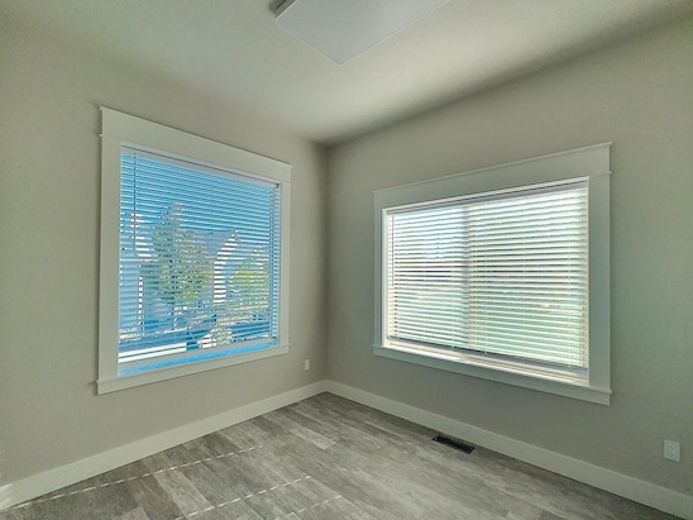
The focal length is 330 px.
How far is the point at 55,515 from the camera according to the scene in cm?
185

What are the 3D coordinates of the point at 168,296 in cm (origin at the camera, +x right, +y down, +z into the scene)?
(-141, 30, 263)

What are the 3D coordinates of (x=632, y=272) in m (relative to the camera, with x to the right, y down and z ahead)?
(1.78, 0.08, 2.05)

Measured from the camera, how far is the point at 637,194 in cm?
206

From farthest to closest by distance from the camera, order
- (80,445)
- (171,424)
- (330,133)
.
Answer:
(330,133), (171,424), (80,445)

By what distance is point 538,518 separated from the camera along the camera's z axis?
184 centimetres

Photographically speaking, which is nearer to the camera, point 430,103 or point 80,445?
point 80,445

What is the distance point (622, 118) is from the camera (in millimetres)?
2127

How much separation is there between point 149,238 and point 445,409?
2819mm

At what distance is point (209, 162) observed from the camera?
2887 millimetres

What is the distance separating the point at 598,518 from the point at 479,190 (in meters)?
2.25

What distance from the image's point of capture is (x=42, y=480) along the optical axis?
2031 mm

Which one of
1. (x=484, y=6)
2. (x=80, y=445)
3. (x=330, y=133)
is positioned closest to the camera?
(x=484, y=6)

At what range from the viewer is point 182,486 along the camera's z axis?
2.11 metres

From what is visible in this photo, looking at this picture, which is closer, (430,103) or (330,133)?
(430,103)

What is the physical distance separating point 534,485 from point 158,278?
3051mm

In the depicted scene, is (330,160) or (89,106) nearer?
(89,106)

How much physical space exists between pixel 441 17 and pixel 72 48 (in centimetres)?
238

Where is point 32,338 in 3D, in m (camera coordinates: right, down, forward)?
(-1.95, 0.49, 2.05)

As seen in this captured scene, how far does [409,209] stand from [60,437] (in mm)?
3184

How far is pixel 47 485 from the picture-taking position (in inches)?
80.4

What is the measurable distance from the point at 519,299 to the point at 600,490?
130 cm

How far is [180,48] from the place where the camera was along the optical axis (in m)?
2.23
